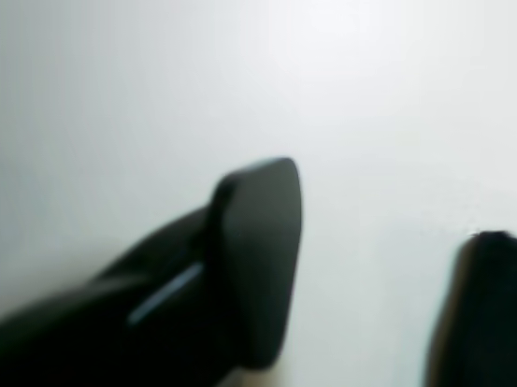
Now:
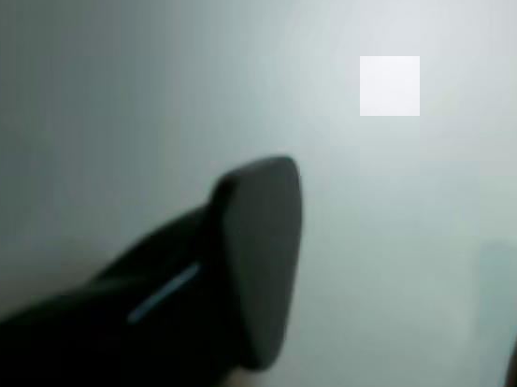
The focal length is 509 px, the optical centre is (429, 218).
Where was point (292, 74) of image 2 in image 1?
[124, 31]
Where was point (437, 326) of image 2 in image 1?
[335, 319]
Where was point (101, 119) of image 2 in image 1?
out of view
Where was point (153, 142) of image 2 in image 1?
out of view
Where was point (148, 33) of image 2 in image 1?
out of view
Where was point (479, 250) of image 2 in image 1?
[380, 230]
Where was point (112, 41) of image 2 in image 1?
out of view
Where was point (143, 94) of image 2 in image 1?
out of view
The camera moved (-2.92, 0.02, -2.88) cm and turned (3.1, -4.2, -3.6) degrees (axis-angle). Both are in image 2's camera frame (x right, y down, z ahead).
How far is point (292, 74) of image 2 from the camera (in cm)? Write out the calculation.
Match in image 1: (124, 31)
Lens distortion: small
Without the rotation = (124, 31) rotated by (-3.1, 4.2, 3.6) degrees = (188, 52)
Parallax in x = 188 - 292 = -104 px
Pixels from centre = 188 - 429 = -241 px
Depth = (focal length · move right - pixels from centre · move ahead) / parallax = (509 · (-2.92) - (-241) · (-2.88)) / (-104) = (-1486.28 - 694.08) / (-104) = -2180.36 / (-104) = 21.0 cm
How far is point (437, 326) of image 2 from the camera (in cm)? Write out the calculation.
Match in image 1: (335, 319)
Lens distortion: small
Without the rotation = (335, 319) rotated by (-3.1, 4.2, 3.6) degrees = (365, 342)
Parallax in x = 365 - 437 = -72 px
Pixels from centre = 365 - 429 = -64 px
Depth = (focal length · move right - pixels from centre · move ahead) / parallax = (509 · (-2.92) - (-64) · (-2.88)) / (-72) = (-1486.28 - 184.32) / (-72) = -1670.6 / (-72) = 23.2 cm
